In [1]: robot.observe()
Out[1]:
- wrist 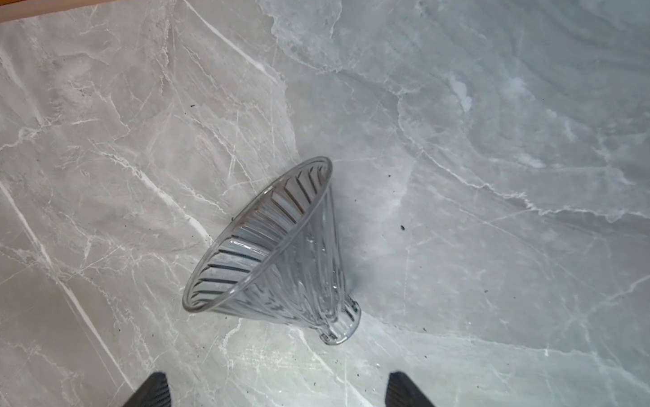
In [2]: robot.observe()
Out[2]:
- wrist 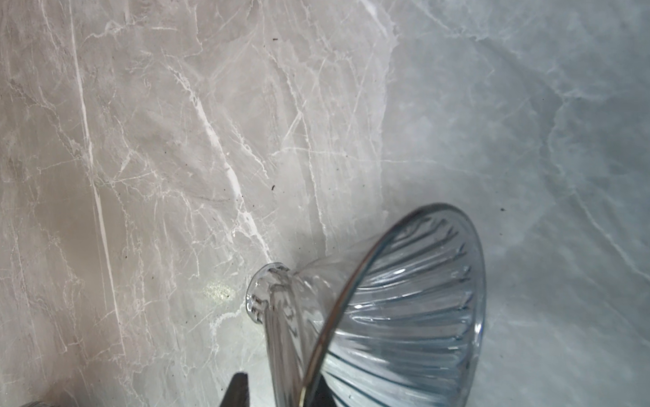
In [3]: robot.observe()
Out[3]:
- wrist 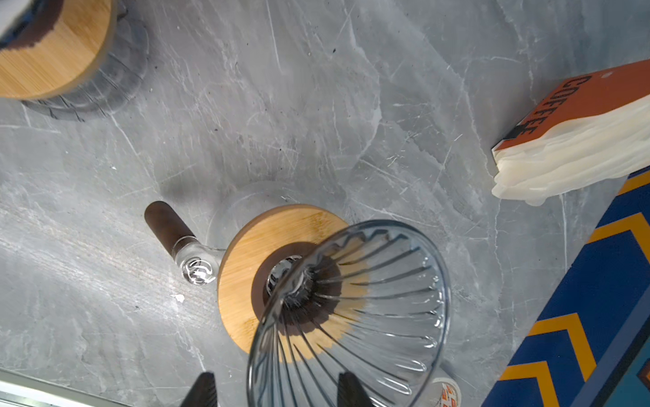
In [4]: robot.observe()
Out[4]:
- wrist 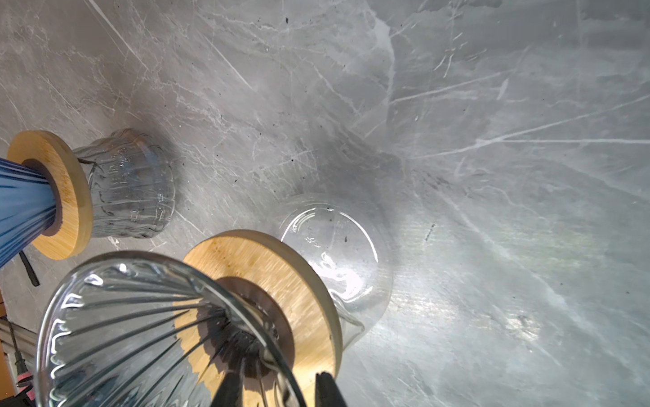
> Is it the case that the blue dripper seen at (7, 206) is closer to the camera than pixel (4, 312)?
yes
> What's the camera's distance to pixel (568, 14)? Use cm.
18.9
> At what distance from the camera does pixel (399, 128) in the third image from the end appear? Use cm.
16.7
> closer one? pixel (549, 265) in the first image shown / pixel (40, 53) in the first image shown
pixel (549, 265) in the first image shown
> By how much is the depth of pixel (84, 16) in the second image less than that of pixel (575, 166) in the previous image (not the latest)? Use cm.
6.7
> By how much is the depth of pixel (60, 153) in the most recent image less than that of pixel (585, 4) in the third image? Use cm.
19.8
